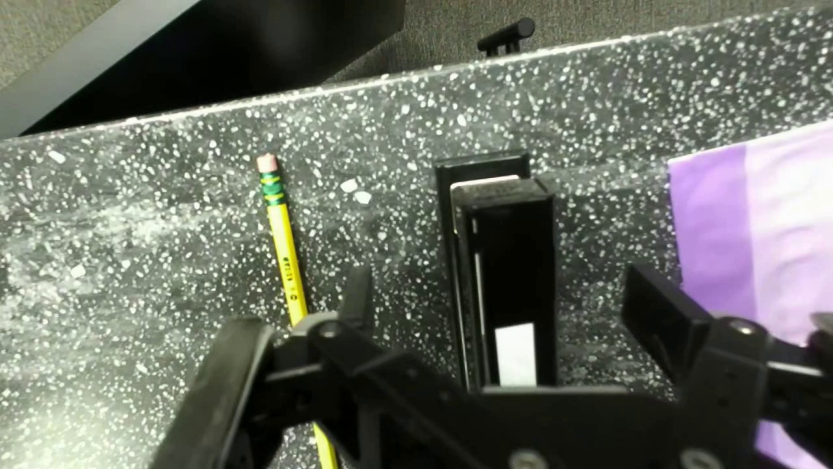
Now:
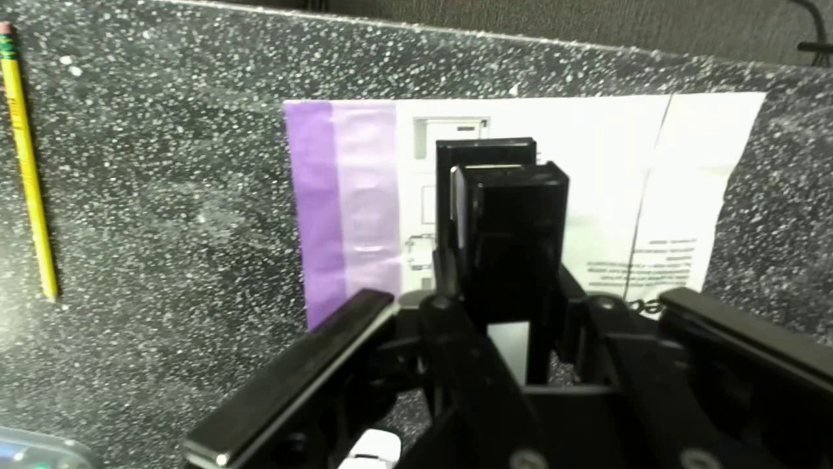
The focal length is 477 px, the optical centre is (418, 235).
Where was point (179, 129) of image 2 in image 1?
hidden
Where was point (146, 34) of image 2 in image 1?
[461, 119]
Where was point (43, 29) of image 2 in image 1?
[317, 151]
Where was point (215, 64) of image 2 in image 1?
[563, 135]
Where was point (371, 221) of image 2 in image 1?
[803, 304]
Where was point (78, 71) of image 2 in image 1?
[366, 197]
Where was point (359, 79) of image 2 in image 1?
[780, 101]
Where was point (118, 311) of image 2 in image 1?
out of view
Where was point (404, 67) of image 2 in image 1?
out of view
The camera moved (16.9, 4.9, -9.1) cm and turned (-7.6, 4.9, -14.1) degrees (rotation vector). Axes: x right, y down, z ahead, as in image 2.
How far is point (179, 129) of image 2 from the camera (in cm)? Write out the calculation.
In image 1: hidden, so can't triangulate
Estimated depth ≈ 29.2 cm
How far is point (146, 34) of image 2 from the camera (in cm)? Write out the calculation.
In image 1: (461, 119)
Lens distortion: small
Without the rotation = (461, 119) rotated by (7.6, -4.9, 14.1) degrees = (457, 61)
Shift in x = 457 - 146 = 311 px
Pixels from centre = 457 - 418 = 39 px
Depth = (focal length × move right - pixels from centre × move ahead) / shift = (477 × 16.9 - 39 × (-9.1)) / 311 = (8061.3 - (-354.9)) / 311 = 8416.2 / 311 = 27.1 cm
